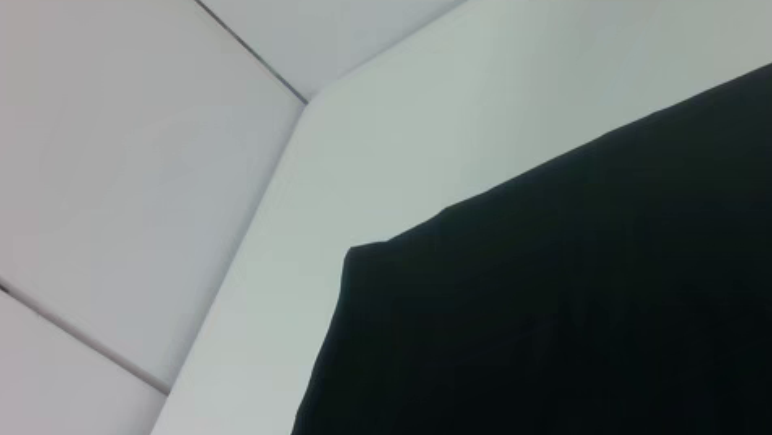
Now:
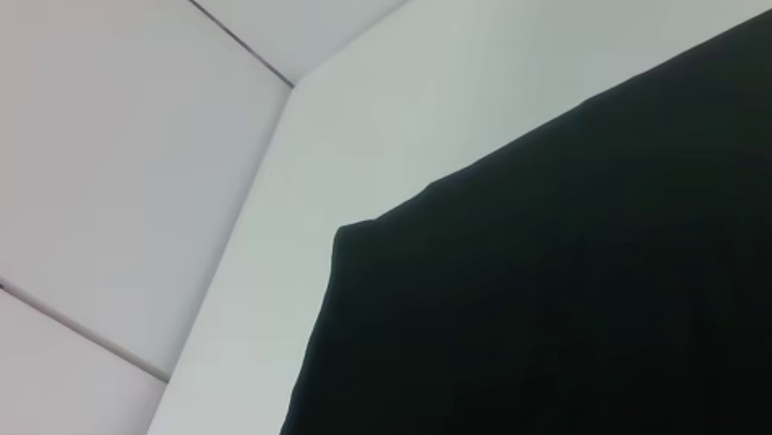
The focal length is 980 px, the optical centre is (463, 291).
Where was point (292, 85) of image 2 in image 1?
[306, 101]
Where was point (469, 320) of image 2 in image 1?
[483, 348]
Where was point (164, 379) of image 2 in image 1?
[164, 391]
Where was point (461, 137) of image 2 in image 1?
[477, 162]
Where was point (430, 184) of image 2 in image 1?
[445, 209]
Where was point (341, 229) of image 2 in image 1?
[352, 250]
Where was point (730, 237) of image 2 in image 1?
[755, 280]
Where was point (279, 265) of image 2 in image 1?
[286, 281]
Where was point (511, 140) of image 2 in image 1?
[529, 168]
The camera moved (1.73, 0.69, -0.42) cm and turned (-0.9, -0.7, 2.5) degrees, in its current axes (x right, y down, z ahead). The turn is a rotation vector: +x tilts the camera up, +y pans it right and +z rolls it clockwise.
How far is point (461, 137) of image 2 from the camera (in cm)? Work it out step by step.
In image 1: (477, 162)
Lens distortion: small
Corrected for the turn = (477, 162) rotated by (0.9, 0.7, -2.5) degrees = (483, 146)
Disparity in x = 483 − 461 = 22 px
Pixels from centre = 483 − 463 = 20 px
Depth = (focal length × move right − pixels from centre × move ahead) ÷ disparity = (980 × 1.73 − 20 × (-0.42)) ÷ 22 = (1695.4 − (-8.4)) ÷ 22 = 1703.8 ÷ 22 = 77.4 cm
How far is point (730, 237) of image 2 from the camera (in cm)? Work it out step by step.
In image 1: (755, 280)
Lens distortion: small
Corrected for the turn = (755, 280) rotated by (0.9, 0.7, -2.5) degrees = (767, 251)
Disparity in x = 767 − 730 = 37 px
Pixels from centre = 767 − 463 = 304 px
Depth = (focal length × move right − pixels from centre × move ahead) ÷ disparity = (980 × 1.73 − 304 × (-0.42)) ÷ 37 = (1695.4 − (-127.68)) ÷ 37 = 1823.08 ÷ 37 = 49.3 cm
